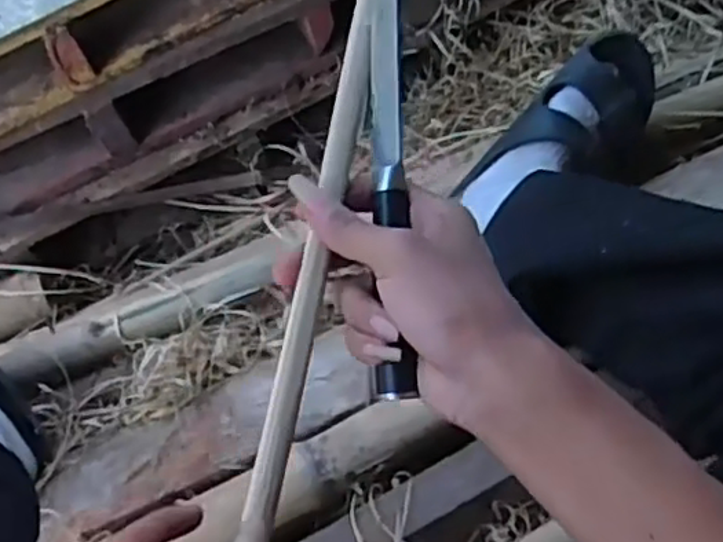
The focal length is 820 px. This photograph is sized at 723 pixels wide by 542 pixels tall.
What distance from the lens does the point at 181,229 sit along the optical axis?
3.620 feet

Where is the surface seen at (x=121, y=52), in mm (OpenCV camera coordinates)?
(-271, -247, 922)

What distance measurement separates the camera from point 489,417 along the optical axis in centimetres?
34.4

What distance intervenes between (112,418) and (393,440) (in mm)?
294

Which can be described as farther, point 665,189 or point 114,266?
point 114,266

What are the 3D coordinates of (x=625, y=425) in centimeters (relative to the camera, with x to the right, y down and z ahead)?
(10.5, 6.2, 32.5)

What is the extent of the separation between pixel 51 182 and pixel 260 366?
43.1 centimetres

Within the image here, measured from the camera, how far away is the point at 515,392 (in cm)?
33.4

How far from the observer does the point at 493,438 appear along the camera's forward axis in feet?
1.14

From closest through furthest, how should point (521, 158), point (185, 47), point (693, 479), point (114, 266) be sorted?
point (693, 479), point (521, 158), point (185, 47), point (114, 266)

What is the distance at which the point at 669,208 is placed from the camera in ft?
1.91

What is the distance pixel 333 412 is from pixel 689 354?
11.87 inches

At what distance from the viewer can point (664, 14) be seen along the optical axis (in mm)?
1089

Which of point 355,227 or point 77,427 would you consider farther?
point 77,427

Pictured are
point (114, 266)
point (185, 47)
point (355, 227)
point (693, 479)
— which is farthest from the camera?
point (114, 266)

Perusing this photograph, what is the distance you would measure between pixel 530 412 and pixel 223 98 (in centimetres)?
77.9

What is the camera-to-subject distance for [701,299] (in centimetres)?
49.3

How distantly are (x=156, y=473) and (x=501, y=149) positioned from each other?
16.43 inches

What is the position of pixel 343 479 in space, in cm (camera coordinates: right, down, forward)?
(-1.4, 16.2, 63.7)

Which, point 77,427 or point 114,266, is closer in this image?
point 77,427

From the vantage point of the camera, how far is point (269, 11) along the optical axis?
951mm

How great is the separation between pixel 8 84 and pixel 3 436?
0.45m

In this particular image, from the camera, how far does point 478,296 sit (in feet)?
1.09
